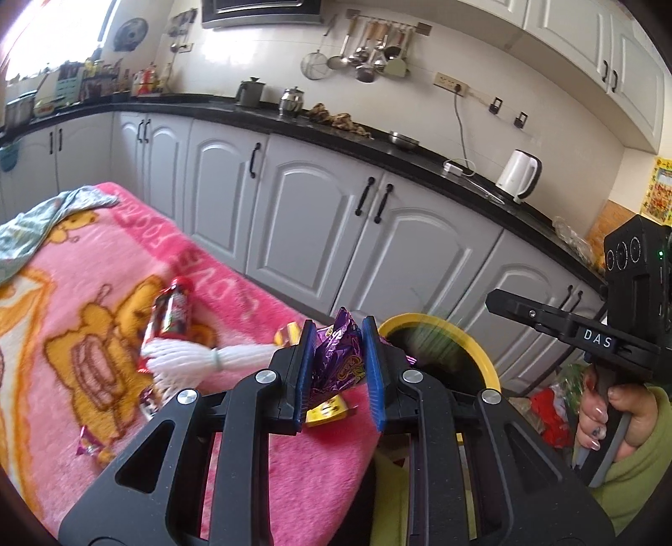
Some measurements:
<question>closer one? the spot at (342, 163) / the spot at (258, 261)</question>
<answer>The spot at (342, 163).</answer>
<question>Any idea how far the spot at (315, 447) is from the spot at (342, 163), in centimetres?</question>
<answer>About 70.8 cm.</answer>
<question>What is the distance between the camera and the spot at (210, 196), in centimetres?</question>
<answer>About 94.2 cm.</answer>
<question>camera distance: the spot at (198, 87) less than the spot at (259, 242)? Yes or no?</question>
<answer>No.</answer>
<question>Where along the depth axis is the spot at (315, 447), counting from the camera, in centimetres?</question>
<answer>About 19.9 cm.</answer>
